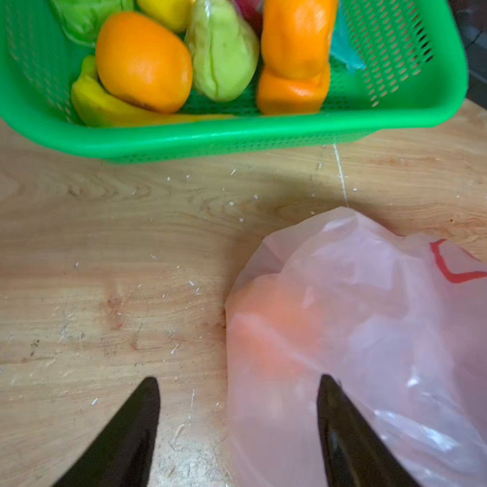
The yellow fruit at (101, 110) lies to the gripper's left.
Measured along the approach axis, the fingertips are short of the yellow fruit at (101, 110) by 177 millimeters.
To grasp the green basket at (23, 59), the jaws have to slide left.
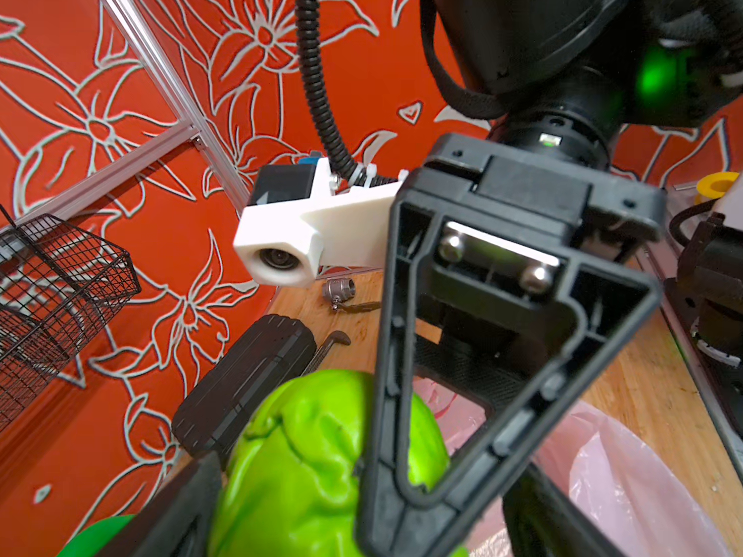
The green fruit at (282, 535) lies to the gripper's left.
